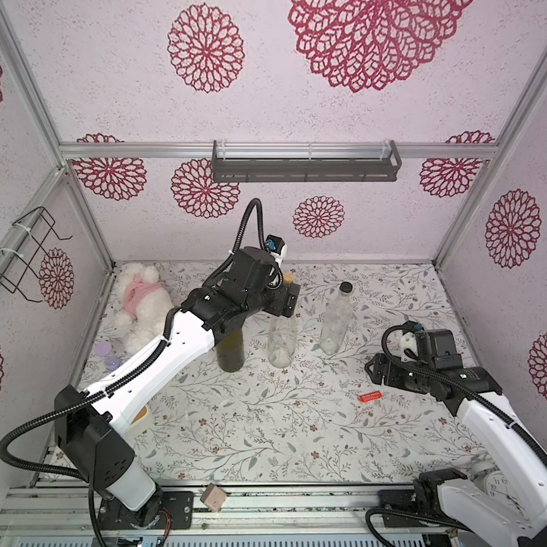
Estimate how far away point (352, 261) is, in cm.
126.3
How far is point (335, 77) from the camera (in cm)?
82.7
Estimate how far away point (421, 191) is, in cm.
107.2
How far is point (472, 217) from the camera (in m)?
1.097
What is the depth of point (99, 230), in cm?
115.5
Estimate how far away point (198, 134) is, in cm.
92.9
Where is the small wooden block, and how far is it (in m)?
(214, 498), 0.754 m
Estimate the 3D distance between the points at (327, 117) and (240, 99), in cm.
22.8
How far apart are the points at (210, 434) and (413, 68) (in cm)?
99.9
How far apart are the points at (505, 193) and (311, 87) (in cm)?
60.6
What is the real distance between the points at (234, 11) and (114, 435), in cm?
83.4
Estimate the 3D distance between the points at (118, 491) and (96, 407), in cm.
21.6
